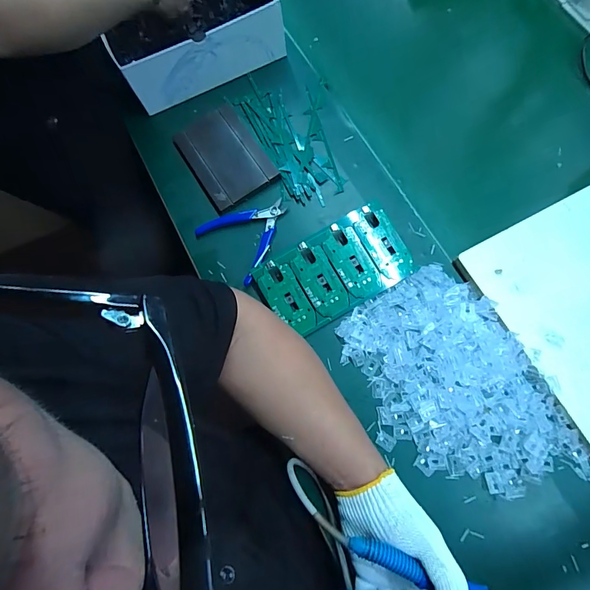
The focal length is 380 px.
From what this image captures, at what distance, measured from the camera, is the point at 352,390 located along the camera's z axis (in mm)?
454

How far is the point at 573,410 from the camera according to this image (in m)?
0.418

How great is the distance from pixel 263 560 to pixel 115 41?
67.6 cm

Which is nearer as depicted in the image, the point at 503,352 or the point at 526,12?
the point at 503,352

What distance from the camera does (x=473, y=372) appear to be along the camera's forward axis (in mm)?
426

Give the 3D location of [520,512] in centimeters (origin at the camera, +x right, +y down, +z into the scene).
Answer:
(24.2, 23.3, 40.5)

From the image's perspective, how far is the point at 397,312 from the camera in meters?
0.458

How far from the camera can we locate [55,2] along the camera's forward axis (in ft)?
1.150

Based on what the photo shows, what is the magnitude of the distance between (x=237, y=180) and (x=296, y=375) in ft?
0.925

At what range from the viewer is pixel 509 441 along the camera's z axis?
418 mm

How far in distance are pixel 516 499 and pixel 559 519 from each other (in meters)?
0.046

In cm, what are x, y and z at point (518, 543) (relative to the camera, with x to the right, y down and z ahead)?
(23.6, 26.2, 39.8)

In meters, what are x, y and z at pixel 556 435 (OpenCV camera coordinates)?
(0.288, 0.155, 0.415)

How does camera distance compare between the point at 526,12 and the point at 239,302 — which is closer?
the point at 239,302

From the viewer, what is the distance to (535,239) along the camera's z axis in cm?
47.5

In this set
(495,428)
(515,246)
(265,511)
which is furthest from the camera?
(515,246)

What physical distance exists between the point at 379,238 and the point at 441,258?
0.084 metres

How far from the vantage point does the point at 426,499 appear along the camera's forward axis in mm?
415

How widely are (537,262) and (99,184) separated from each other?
558 millimetres

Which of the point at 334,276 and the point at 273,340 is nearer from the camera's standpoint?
the point at 273,340

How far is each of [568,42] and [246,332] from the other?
2.396 feet

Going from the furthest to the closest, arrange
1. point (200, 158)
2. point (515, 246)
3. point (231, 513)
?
point (200, 158)
point (515, 246)
point (231, 513)

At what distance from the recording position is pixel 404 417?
434 mm
